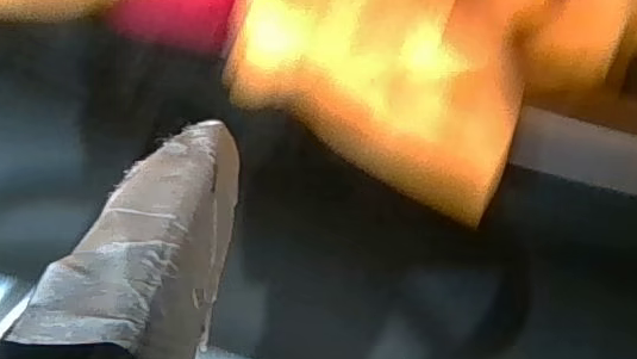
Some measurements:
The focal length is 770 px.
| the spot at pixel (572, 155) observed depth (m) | 0.230 |
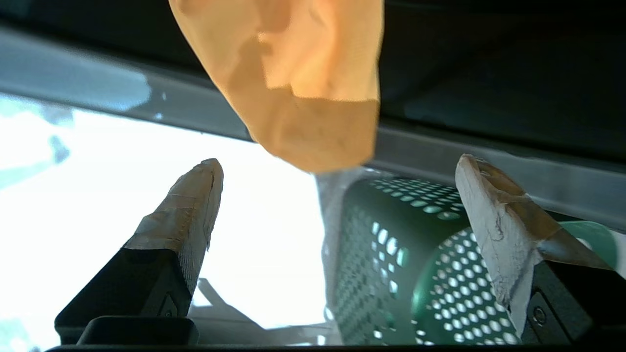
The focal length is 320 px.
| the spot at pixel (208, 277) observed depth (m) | 0.570 |
